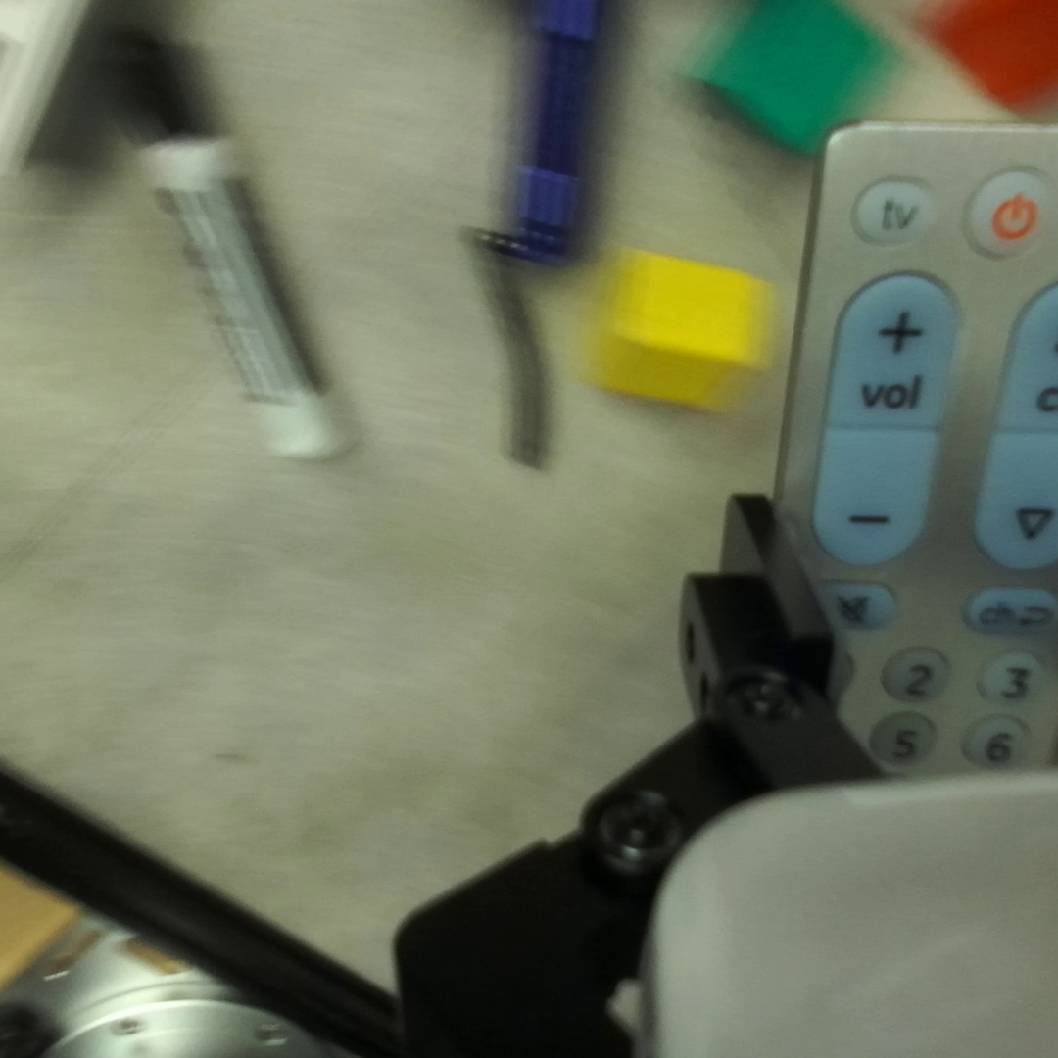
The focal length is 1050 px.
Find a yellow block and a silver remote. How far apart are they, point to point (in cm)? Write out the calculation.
Yellow block: at (678, 351), depth ≈ 29.1 cm
Silver remote: at (1004, 233), depth ≈ 13.2 cm
Difference across the image ≈ 2.1 cm
Depth difference = 29.1 - 13.2 = 15.9 cm
Total distance = sqrt(difference across the image^2 + depth difference^2) = sqrt(2.1^2 + 15.9^2) = 16.0 cm
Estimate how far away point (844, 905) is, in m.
0.07
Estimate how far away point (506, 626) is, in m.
0.37
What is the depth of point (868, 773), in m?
0.10
